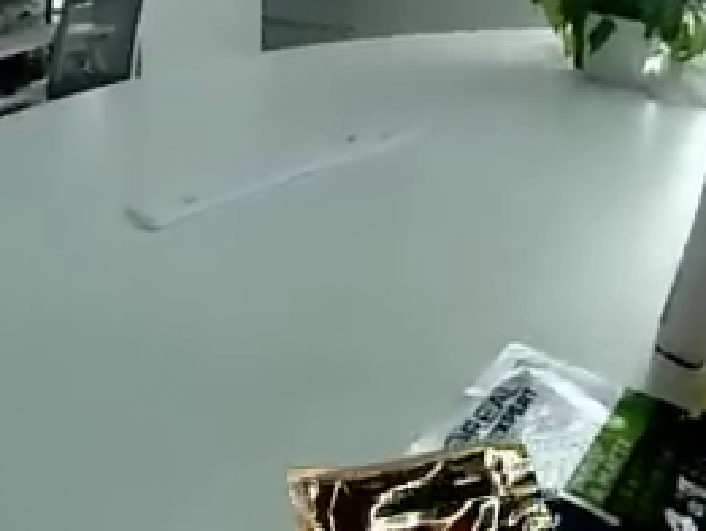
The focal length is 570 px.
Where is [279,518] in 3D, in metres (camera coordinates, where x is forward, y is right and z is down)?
(0.204, -0.030, 0.096)

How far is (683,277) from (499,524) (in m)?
0.156

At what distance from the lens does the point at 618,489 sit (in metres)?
0.200

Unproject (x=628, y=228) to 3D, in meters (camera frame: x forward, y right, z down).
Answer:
(0.408, 0.213, -0.030)

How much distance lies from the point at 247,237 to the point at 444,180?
0.185m

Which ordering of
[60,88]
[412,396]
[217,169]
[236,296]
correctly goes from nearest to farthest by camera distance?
[412,396] < [236,296] < [217,169] < [60,88]

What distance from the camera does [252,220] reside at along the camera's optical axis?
425 mm

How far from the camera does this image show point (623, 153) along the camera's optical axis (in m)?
0.575

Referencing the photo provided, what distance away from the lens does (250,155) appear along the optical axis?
1.792 ft

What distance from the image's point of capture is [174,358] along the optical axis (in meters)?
0.288

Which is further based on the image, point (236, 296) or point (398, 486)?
point (236, 296)

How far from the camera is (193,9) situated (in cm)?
267.3

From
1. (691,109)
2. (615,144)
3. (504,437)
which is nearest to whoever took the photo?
(504,437)

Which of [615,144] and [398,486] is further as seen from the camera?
[615,144]

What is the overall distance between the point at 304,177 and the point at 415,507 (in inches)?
15.81

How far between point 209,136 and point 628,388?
0.502 m

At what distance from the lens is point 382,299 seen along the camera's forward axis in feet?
1.085

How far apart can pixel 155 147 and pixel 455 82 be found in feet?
1.557

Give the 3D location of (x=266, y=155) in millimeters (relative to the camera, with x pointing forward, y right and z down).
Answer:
(546, -85, -106)

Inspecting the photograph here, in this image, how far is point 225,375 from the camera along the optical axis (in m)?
0.277

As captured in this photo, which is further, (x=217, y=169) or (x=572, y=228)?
(x=217, y=169)

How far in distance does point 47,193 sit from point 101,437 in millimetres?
343

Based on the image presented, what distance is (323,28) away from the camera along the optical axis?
338.7 cm
